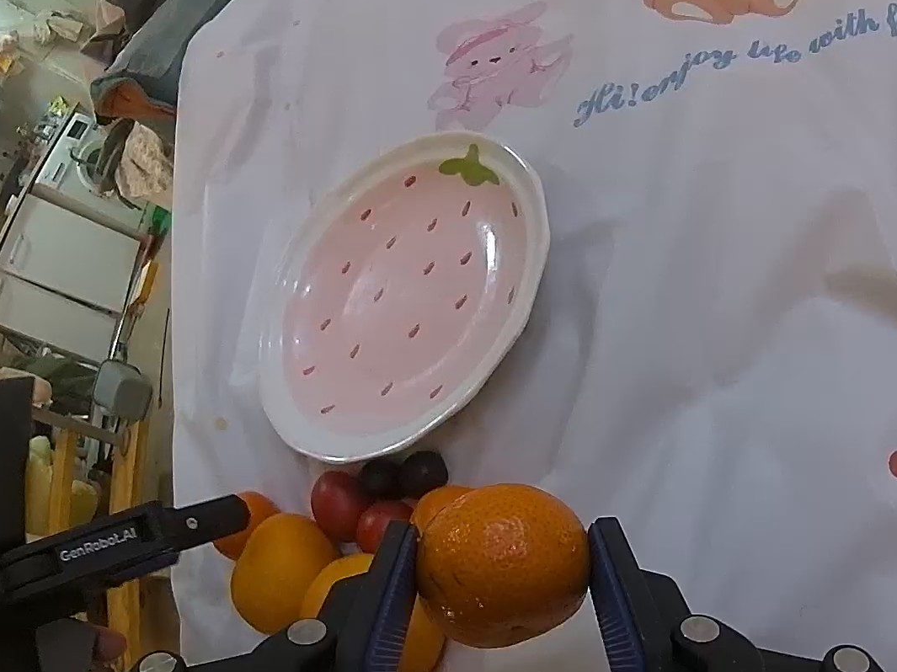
[request] Would a depth camera at this viewpoint give the dark round fruit at x=423, y=471 a greater depth reading than the large orange at x=503, y=562?
[reply] yes
[request] If this photo were printed on thin paper and viewed from the back against a light, which side would the white cloth at x=778, y=299 be on, left or right?
[reply] left
